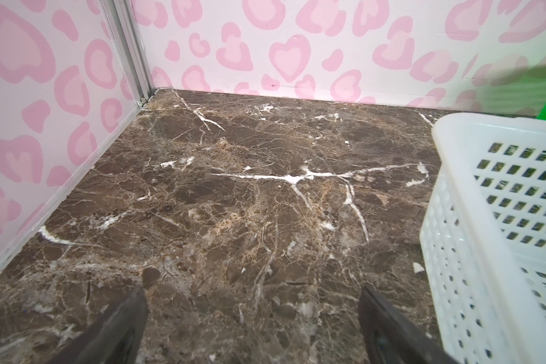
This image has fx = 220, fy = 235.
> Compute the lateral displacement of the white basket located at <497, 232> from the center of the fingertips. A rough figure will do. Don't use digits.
twelve centimetres right
